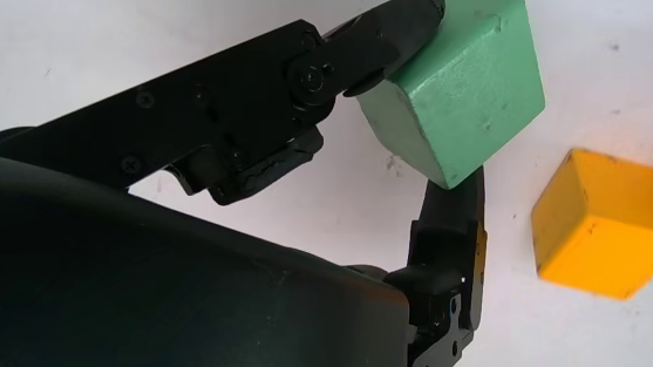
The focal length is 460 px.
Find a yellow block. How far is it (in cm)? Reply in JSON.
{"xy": [610, 223], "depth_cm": 18.8}
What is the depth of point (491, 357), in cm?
37.7
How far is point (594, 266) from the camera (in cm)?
20.8
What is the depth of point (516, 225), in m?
0.267
